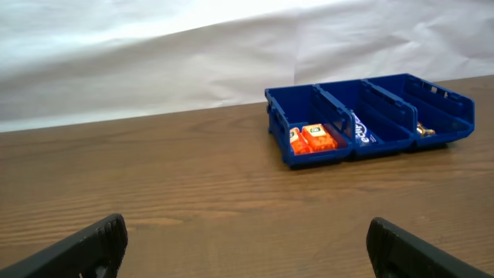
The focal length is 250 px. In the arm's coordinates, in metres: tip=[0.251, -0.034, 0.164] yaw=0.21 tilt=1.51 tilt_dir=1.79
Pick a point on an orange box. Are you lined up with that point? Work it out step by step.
Orange box: pixel (321, 141)
Spot straight below the gripper: below the picture
Offset right in the picture ≈ 0.100 m
Offset up in the picture ≈ 0.284 m
Picture right, in the arm's axes = (cos(yaw), sin(yaw)) = (cos(0.21), sin(0.21)) = (0.978, 0.208)
Picture up, in the arm's axes = (-sin(yaw), cos(yaw)) = (-0.208, 0.978)
Move = offset right × picture right + offset up × picture up = 0.100 × (0.978, 0.208) + 0.284 × (-0.208, 0.978) = (0.039, 0.299) m
Target = tip + move = (0.251, -0.034) + (0.039, 0.299) = (0.290, 0.265) m
Distance to move = √(0.039² + 0.299²) = 0.302 m
Lined up (within 0.02 m)? 0.302 ≥ 0.02, so no
